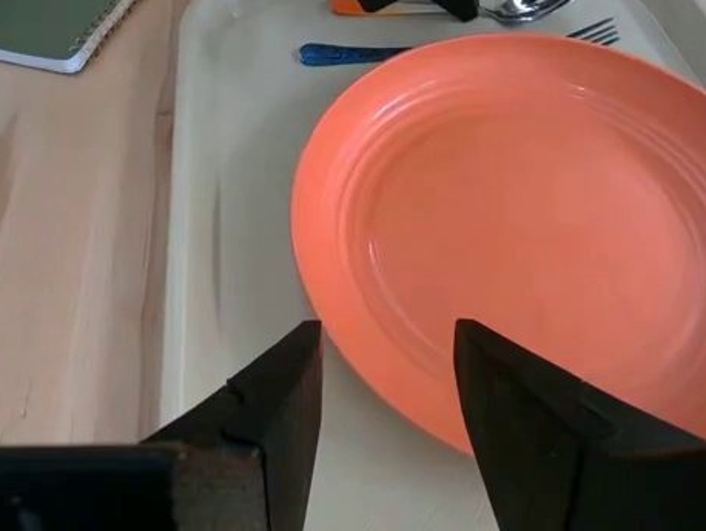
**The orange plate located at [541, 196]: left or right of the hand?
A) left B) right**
B) right

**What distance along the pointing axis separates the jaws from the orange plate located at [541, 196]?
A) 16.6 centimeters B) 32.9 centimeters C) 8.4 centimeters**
A) 16.6 centimeters

